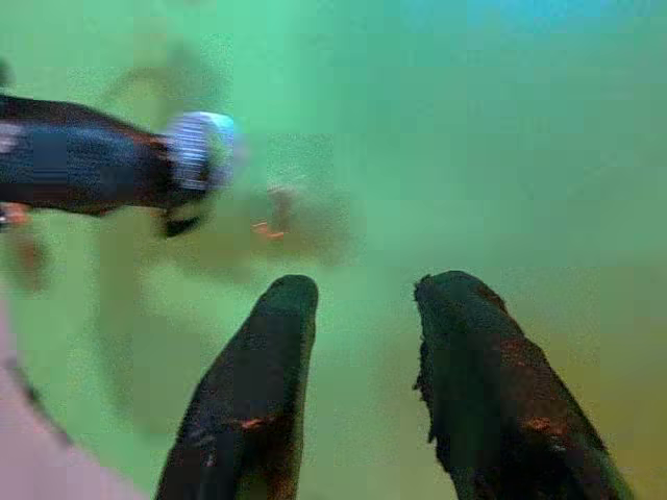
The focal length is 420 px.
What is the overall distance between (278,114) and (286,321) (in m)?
0.143

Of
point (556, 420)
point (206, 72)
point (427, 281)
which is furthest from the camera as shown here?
point (206, 72)

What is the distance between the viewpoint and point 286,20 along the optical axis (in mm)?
184

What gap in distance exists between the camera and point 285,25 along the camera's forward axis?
185 millimetres

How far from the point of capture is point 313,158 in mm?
192

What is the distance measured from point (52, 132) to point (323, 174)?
10.5 cm

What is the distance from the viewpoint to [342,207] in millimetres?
188

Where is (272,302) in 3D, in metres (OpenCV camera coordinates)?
(-0.012, 0.012, 0.085)

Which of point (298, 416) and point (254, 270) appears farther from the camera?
point (254, 270)

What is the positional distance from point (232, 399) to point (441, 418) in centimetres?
4.3

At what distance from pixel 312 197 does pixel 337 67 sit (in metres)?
0.057

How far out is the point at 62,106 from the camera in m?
0.121

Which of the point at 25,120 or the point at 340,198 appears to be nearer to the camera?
the point at 25,120

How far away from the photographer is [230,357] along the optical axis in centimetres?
6.9

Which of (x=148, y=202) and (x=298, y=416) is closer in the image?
(x=298, y=416)

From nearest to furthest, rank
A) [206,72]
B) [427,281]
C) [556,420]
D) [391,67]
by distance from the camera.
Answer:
1. [556,420]
2. [427,281]
3. [391,67]
4. [206,72]

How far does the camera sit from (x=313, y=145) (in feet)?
0.625

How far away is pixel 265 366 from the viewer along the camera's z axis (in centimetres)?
6.5

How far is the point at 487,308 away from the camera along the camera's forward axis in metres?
0.080

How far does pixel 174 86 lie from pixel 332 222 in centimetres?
12.0

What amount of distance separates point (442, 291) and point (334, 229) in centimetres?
10.6

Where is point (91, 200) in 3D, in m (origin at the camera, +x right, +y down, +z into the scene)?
(-0.067, -0.012, 0.117)

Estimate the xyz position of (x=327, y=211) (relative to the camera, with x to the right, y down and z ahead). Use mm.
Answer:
(-3, -15, 192)
